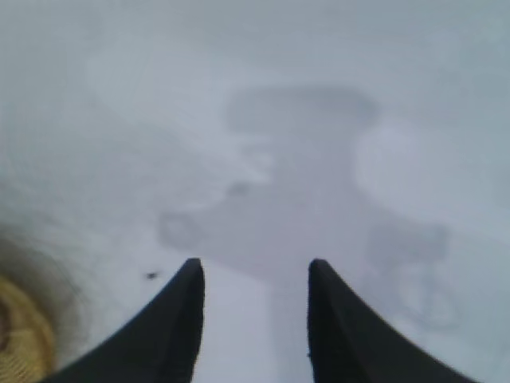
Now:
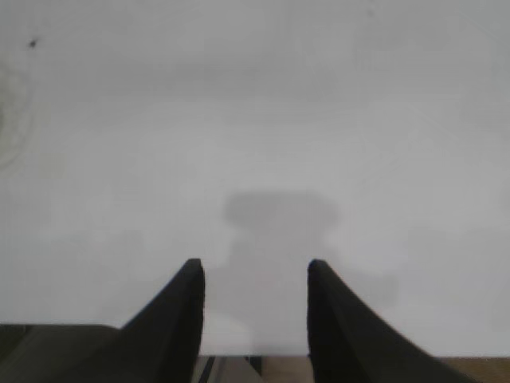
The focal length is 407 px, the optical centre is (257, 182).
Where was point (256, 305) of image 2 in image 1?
out of view
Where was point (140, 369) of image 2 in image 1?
on the gripper
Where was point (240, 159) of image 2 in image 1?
out of view
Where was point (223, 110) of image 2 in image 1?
out of view
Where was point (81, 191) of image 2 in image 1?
out of view
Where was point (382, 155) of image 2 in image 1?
out of view
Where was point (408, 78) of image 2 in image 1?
out of view
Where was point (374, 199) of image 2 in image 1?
out of view
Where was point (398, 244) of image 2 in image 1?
out of view
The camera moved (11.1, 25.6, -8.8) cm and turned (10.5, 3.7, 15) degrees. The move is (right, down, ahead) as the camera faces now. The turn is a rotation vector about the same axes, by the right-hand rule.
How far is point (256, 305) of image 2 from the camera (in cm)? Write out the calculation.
In image 1: out of view, so can't triangulate
Depth: about 31.0 cm
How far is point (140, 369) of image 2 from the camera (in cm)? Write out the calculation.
In image 1: it moves with the camera, so can't triangulate
Depth: about 6.8 cm
